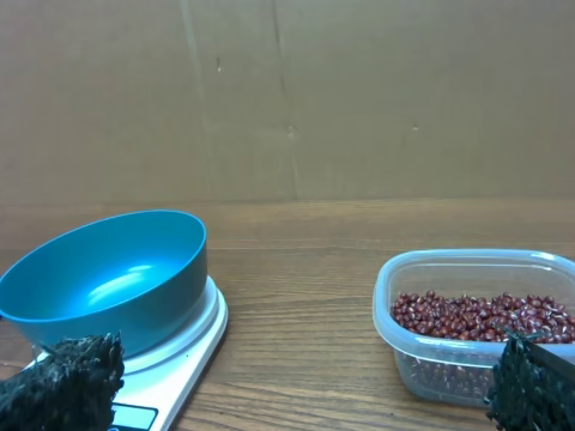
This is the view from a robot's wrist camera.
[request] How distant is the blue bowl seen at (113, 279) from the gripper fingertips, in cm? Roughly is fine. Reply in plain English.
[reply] About 37 cm.
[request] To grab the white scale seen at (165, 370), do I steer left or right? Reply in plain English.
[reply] From what I can see, left.
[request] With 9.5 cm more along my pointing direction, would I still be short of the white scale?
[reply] yes
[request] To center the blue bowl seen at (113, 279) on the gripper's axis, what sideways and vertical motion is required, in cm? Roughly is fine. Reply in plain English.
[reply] To line the gripper up with the blue bowl seen at (113, 279) in its own frame, it should move 21 cm to the left and 15 cm down.
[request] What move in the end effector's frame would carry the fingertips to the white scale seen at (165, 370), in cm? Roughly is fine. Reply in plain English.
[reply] Move 12 cm to the left, 17 cm down and 16 cm forward.
